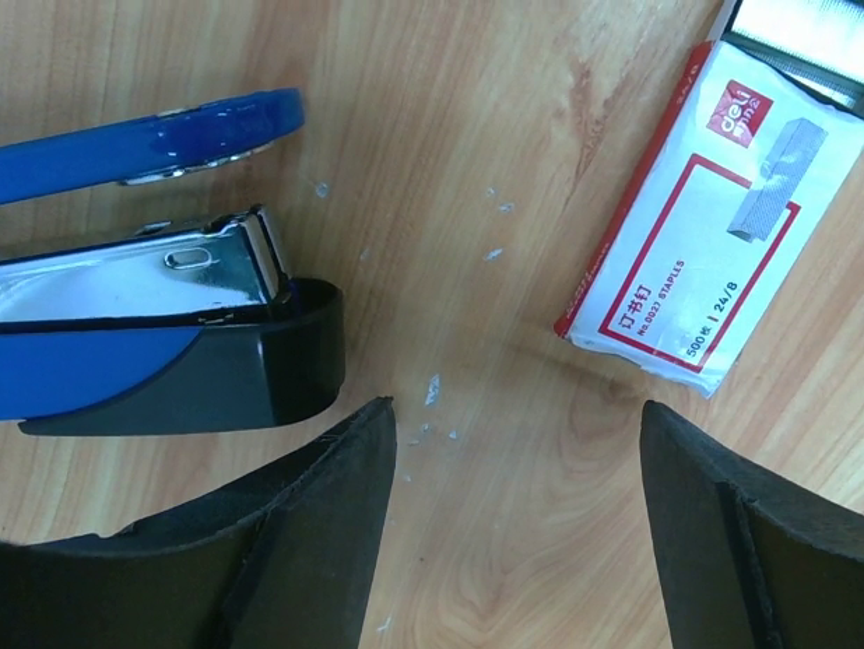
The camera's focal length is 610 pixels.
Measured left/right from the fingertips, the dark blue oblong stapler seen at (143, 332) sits 71mm left.
